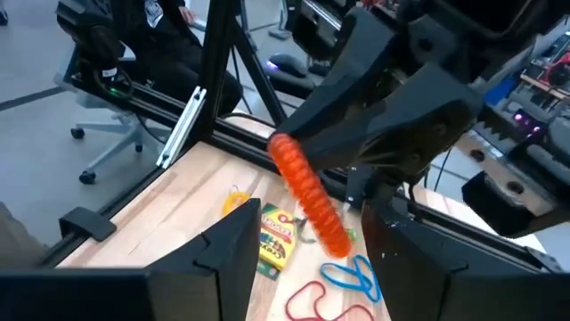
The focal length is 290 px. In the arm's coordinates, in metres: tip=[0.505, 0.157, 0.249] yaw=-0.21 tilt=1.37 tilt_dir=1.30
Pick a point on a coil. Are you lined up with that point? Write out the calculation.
Coil: at (310, 196)
Going straight down, the gripper lands at: (312, 210)
Offset right in the image ≈ -0.004 m
Offset up in the image ≈ -0.002 m
Image right, in the arm's axes = (cos(yaw), sin(yaw)) = (cos(-0.21), sin(-0.21)) = (0.978, -0.208)
Image up, in the arm's axes = (-sin(yaw), cos(yaw)) = (0.208, 0.978)
Move = offset right × image right + offset up × image up = -0.004 × (0.978, -0.208) + (-0.002) × (0.208, 0.978) = (-0.004, -0.001) m
Target = tip + move = (0.505, 0.157) + (-0.004, -0.001) = (0.501, 0.156) m
Length of the move = √((-0.004)² + (-0.001)²) = 0.004 m
Lined up (within 0.02 m)? 0.004 < 0.02, so yes
